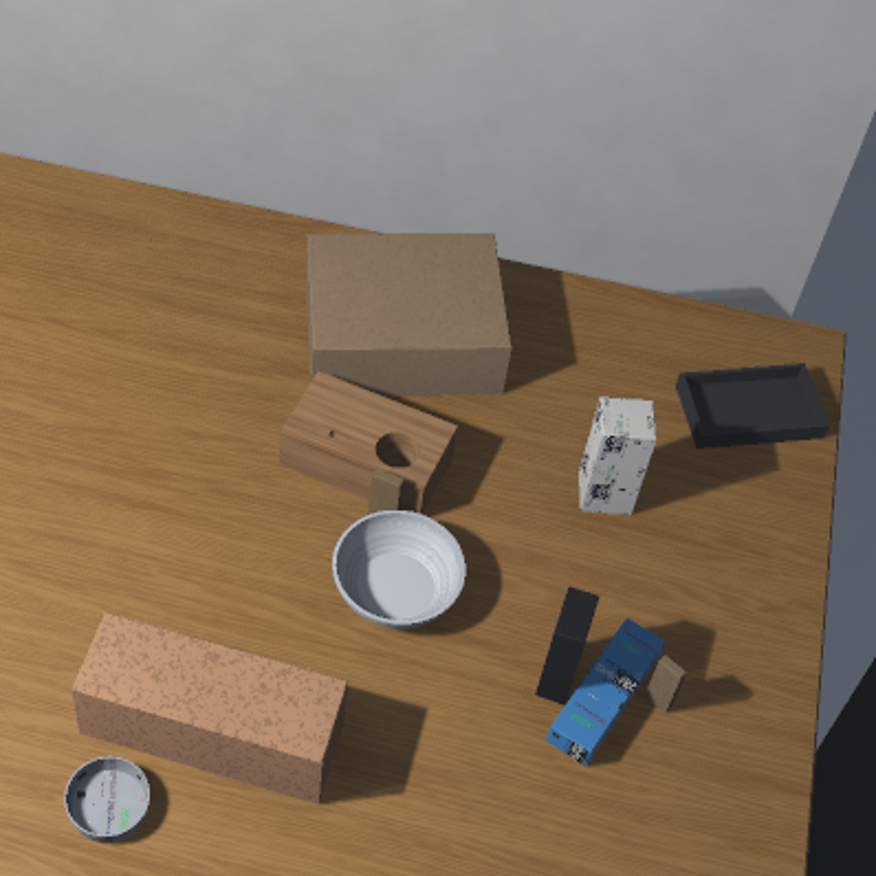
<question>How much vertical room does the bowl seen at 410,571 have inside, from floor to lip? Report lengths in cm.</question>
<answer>3</answer>
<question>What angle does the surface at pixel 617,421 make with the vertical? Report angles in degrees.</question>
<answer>90</answer>
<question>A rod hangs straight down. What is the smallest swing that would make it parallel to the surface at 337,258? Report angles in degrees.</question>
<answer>90</answer>
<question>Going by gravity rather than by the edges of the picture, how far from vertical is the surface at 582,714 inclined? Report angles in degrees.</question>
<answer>90</answer>
